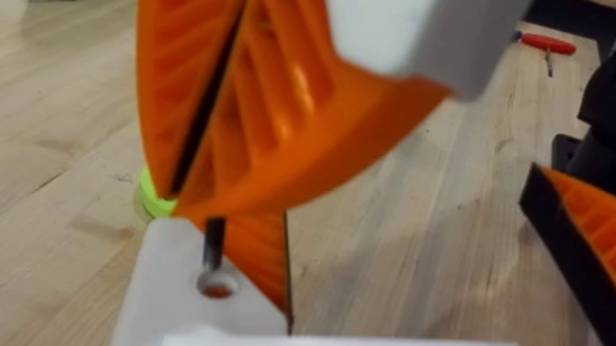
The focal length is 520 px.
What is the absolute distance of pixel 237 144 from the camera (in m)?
0.089

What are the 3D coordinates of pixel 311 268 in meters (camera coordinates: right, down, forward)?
(0.002, 0.068, 0.376)

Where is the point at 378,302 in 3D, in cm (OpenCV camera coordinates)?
(4.9, 9.0, 36.5)

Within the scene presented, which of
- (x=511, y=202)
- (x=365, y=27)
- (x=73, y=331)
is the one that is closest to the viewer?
(x=365, y=27)

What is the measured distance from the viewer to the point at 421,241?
418 mm

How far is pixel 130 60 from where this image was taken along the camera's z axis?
1.840 ft

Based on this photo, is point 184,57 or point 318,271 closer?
point 184,57

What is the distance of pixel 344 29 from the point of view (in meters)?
0.063

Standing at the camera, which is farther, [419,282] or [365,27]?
[419,282]

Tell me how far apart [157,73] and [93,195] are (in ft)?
1.086

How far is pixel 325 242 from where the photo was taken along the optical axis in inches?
15.59

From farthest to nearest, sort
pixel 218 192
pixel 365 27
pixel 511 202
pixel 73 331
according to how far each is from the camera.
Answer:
1. pixel 511 202
2. pixel 73 331
3. pixel 218 192
4. pixel 365 27

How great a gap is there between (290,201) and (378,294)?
303mm

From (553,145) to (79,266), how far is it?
45.4 cm

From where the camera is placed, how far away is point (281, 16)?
0.077 metres

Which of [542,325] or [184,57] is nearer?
[184,57]

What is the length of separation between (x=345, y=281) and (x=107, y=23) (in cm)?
44.8

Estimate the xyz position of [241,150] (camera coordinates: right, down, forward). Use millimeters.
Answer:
(-11, -4, 88)

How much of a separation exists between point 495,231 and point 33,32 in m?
0.528

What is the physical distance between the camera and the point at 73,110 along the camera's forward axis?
0.469 m

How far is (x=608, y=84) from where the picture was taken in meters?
0.348

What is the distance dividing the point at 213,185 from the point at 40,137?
15.81 inches

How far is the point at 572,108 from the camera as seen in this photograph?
0.645 m
